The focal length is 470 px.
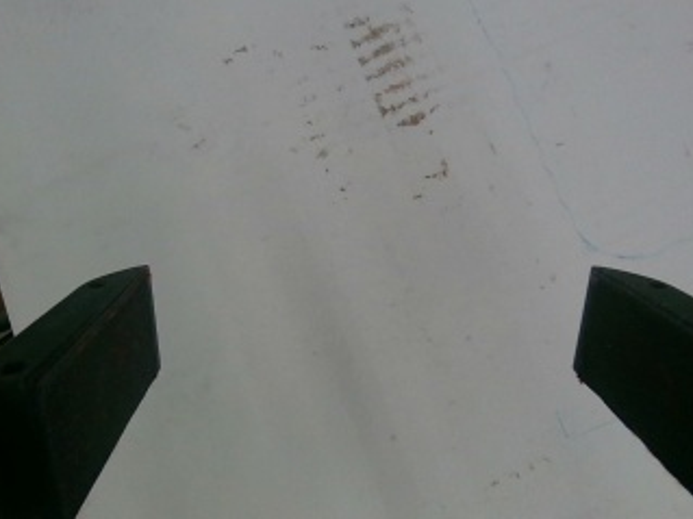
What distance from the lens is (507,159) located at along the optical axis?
0.889ft

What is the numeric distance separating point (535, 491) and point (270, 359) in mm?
153

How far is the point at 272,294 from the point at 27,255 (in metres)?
0.133

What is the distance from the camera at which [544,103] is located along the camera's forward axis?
10.92 inches

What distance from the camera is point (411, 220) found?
261 mm

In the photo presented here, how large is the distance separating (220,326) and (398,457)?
0.374ft

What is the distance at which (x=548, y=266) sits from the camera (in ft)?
0.869

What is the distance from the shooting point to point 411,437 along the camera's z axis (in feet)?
0.807

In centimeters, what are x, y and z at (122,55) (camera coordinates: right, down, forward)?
(-12.7, -11.6, 25.9)

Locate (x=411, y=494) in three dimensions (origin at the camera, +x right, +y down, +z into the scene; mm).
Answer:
(33, 120, 242)

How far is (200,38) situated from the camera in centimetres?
26.4

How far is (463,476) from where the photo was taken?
24.5cm

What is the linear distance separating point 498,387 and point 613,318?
0.178 metres

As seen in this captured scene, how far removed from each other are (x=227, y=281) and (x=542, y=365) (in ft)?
0.570

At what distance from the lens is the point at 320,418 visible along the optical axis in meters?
0.243

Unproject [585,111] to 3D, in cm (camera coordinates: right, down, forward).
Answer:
(13.8, -8.5, 27.9)

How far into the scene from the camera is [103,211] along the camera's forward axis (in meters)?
0.248

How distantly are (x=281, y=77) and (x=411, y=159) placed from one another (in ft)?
0.287
